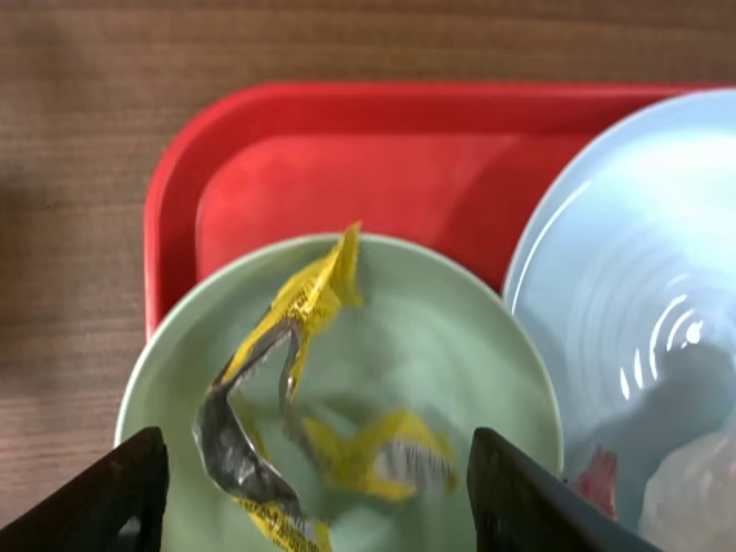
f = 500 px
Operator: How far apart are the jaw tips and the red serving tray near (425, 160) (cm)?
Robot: approx. 12 cm
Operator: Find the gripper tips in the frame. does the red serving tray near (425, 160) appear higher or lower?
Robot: higher
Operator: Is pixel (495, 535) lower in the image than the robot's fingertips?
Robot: yes
